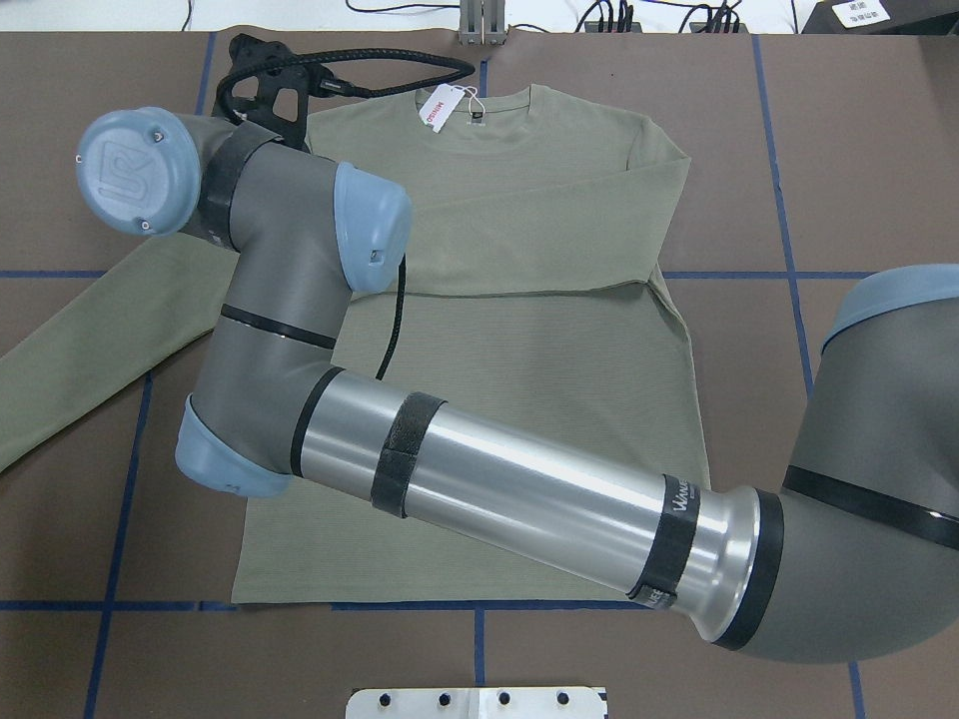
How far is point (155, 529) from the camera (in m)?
0.782
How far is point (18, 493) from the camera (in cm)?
79.2
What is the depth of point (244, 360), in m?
0.424
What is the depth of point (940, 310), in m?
0.372
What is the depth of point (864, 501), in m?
0.374
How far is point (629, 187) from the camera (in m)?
0.936
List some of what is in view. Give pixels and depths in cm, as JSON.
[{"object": "olive green long-sleeve shirt", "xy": [538, 288], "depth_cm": 88.8}, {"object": "white hang tag", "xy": [443, 102], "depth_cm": 98.4}, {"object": "aluminium frame post", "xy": [482, 22], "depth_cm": 99.0}, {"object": "white base plate", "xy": [486, 701], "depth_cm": 70.5}]
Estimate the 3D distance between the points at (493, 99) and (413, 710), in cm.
78.4
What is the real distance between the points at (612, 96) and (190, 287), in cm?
63.3
